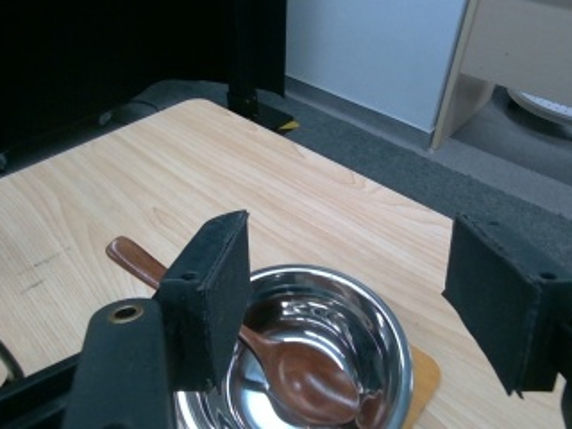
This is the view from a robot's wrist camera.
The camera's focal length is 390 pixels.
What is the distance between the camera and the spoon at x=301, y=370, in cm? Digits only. 23.5
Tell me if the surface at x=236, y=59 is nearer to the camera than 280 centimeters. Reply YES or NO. YES.
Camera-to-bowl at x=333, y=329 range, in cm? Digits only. 26.5
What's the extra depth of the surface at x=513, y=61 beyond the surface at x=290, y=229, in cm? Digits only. 79.4
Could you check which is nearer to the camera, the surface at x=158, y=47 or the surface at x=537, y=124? surface at x=158, y=47
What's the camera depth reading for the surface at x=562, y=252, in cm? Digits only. 109.6
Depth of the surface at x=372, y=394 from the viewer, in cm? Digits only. 22.3
